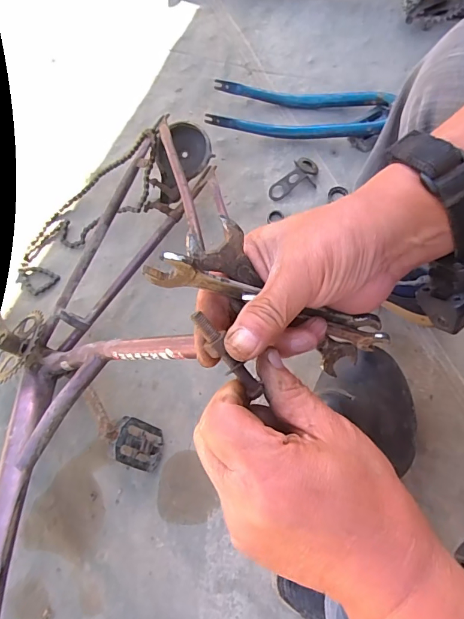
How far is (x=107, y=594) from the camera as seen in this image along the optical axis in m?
0.613

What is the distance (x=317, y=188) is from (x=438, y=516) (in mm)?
595

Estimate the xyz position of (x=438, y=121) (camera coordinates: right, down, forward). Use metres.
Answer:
(0.160, -0.145, 0.317)

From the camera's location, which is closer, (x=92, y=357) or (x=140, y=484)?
(x=92, y=357)

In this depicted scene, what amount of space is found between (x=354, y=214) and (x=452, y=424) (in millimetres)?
561

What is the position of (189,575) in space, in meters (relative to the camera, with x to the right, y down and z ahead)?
(-0.063, 0.394, 0.607)

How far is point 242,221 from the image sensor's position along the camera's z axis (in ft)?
2.684

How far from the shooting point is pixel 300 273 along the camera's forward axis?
215mm

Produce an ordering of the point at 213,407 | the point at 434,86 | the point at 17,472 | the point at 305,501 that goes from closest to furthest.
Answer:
1. the point at 305,501
2. the point at 213,407
3. the point at 434,86
4. the point at 17,472

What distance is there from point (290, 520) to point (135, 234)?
28.15 inches

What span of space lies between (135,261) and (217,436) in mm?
577

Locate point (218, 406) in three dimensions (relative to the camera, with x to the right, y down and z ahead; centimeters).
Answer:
(-0.7, 4.9, 20.5)

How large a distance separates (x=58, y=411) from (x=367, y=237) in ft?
1.620

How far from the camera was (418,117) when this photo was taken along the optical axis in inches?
13.02

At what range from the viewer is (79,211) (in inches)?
32.46

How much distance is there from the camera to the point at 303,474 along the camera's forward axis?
183 millimetres

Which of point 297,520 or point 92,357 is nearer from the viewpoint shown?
point 297,520

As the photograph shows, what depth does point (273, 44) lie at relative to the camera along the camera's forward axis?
0.946 m

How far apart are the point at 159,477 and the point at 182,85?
0.810 m

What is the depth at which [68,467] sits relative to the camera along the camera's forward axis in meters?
0.674

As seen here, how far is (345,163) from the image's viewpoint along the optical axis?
2.610ft

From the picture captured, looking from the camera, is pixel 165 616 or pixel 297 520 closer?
pixel 297 520

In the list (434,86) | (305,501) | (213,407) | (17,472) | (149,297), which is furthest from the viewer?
(149,297)
